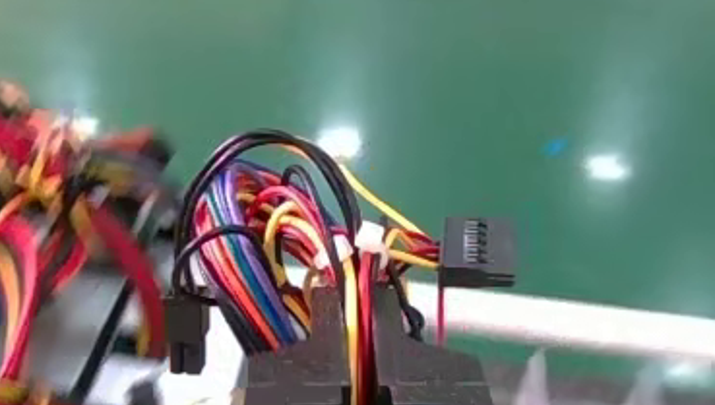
I want to know how far pixel (495,150) is from the camera. Answer in a sentence. It's 8.0 feet away.
Compute the norm of the vector from pixel (113,8) to pixel (617,285). Answer in a sentence. The distance is about 6.2 feet.
How far is pixel (568,57) to pixel (39,332)? Answer in a sentence. I get 8.7 feet.
